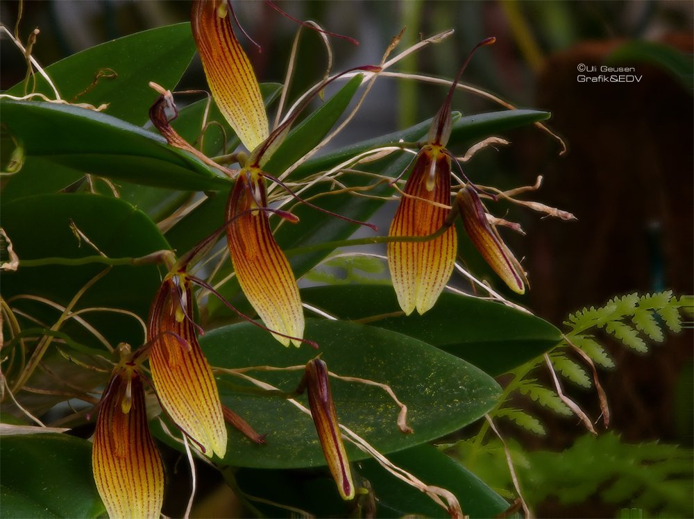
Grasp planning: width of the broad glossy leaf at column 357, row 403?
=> 0.019 m.
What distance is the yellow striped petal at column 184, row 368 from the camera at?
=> 0.131 m.
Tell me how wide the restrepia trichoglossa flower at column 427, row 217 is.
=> 0.008 m.
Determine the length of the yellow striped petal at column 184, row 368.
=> 0.023 m.
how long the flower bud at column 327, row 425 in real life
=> 0.018 m.
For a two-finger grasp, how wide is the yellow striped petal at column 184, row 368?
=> 0.007 m.
